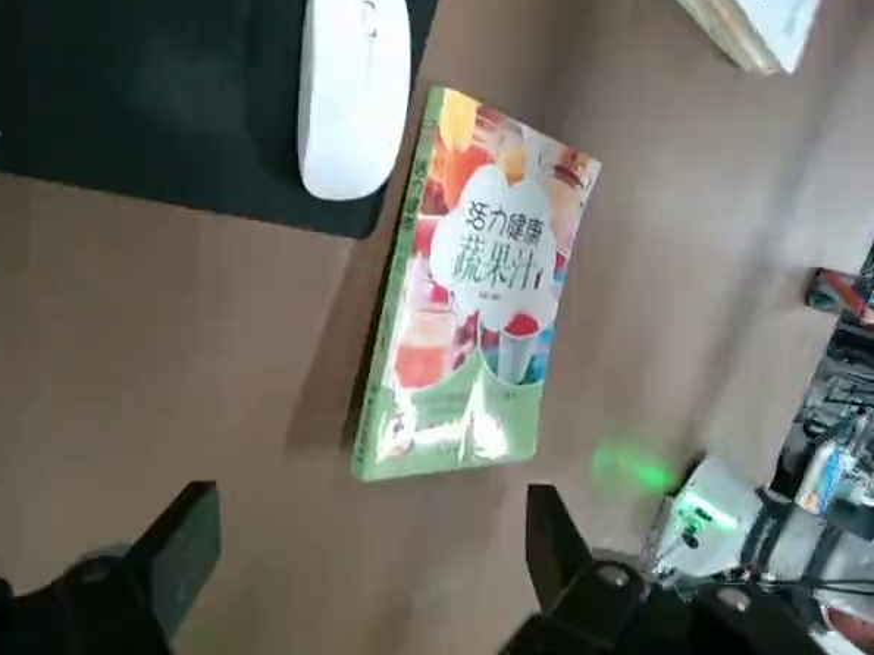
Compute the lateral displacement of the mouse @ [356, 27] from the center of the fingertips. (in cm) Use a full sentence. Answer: Laterally, the mouse lies away from the gripper tips by 1.7 cm left.
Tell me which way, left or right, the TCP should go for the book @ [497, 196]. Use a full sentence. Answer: Relative to the gripper, the book @ [497, 196] is on the right.
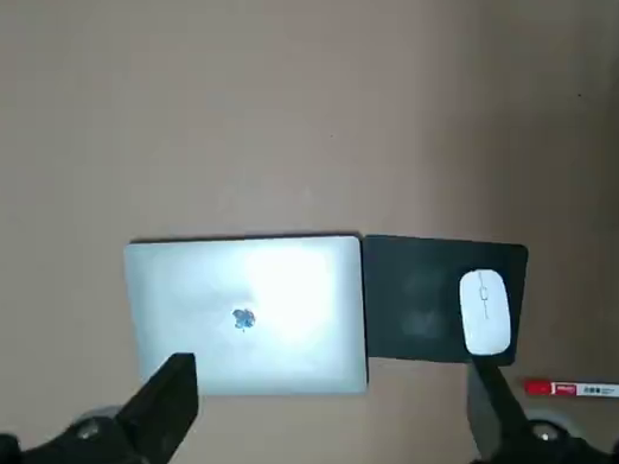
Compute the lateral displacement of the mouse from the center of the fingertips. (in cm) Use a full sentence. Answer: Laterally, the mouse lies away from the gripper tips by 15.5 cm right.
